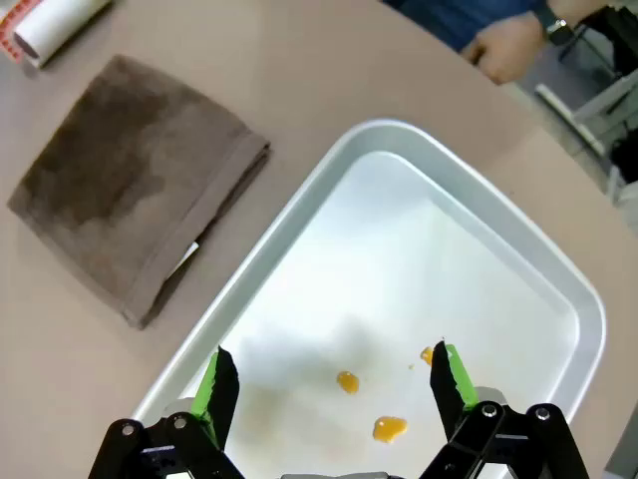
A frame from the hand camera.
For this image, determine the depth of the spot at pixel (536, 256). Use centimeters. 26.9
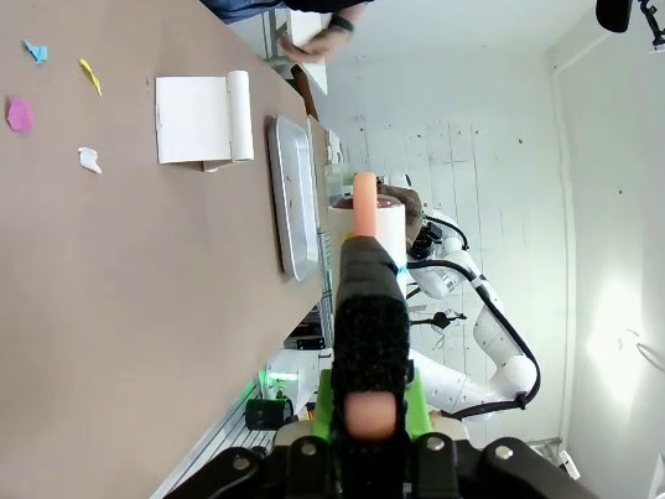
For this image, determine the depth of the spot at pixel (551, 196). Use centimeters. 359.0
